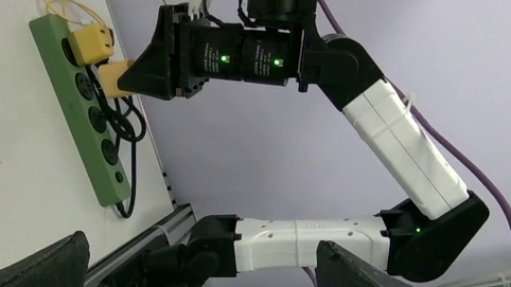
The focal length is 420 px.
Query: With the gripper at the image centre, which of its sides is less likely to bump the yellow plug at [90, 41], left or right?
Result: Right.
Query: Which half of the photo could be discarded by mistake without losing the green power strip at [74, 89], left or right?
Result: Right.
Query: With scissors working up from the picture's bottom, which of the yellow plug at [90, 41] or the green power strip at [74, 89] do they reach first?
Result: The green power strip.
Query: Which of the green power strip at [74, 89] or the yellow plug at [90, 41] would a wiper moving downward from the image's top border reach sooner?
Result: The yellow plug.
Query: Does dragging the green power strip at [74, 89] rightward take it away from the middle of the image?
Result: No.
